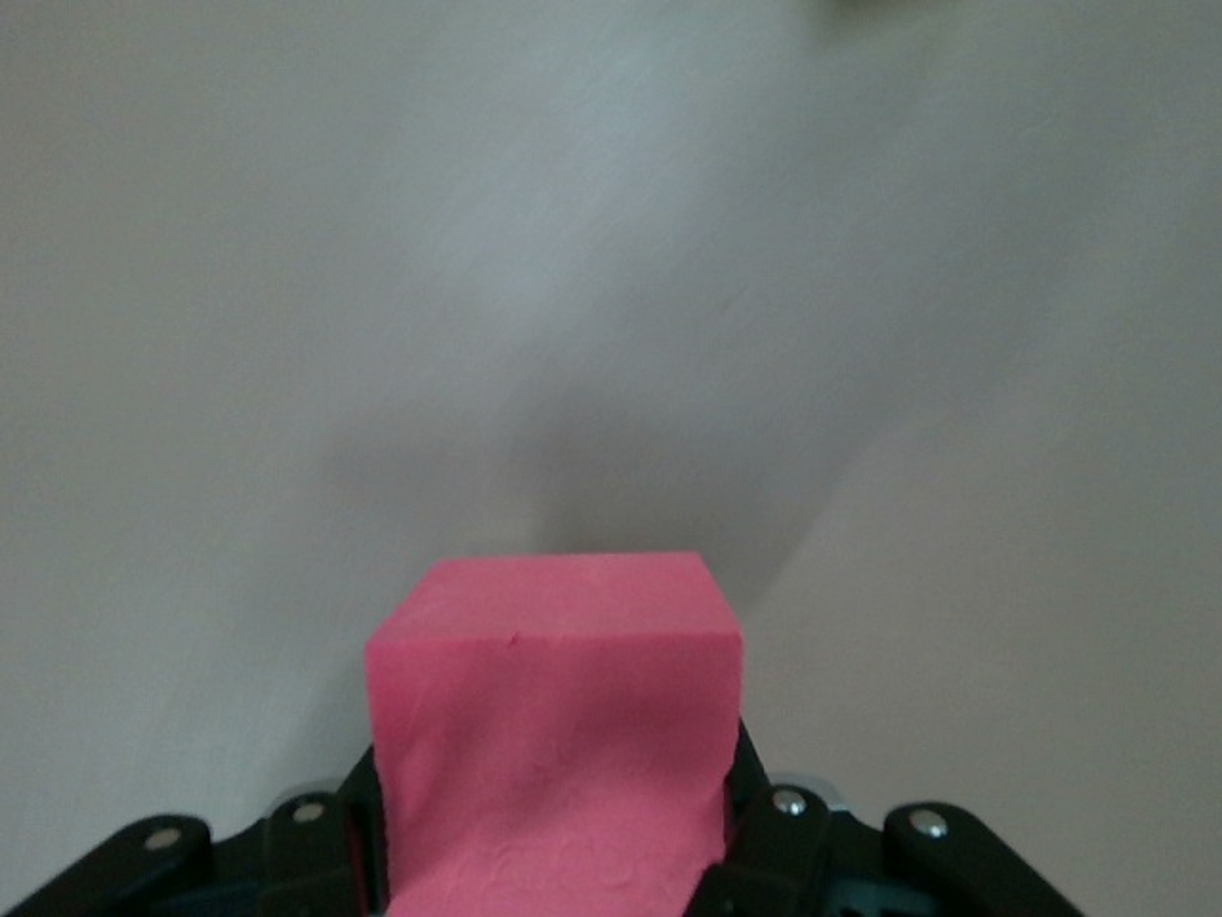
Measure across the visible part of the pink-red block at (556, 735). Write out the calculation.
True size ≈ 5.7 cm
Edge pixels: (375, 735), (736, 735)
Size in pixels = 736 - 375 = 361 px
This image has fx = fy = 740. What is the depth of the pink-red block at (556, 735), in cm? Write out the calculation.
Depth = focal length · true size / size in pixels = 740 · 5.7 / 361 = 11.7 cm
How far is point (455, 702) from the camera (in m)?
0.114
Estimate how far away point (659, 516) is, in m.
0.224
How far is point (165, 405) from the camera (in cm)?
20.7
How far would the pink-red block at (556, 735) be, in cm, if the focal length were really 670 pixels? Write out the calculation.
Depth = focal length · true size / size in pixels = 670 · 5.7 / 361 = 10.6 cm
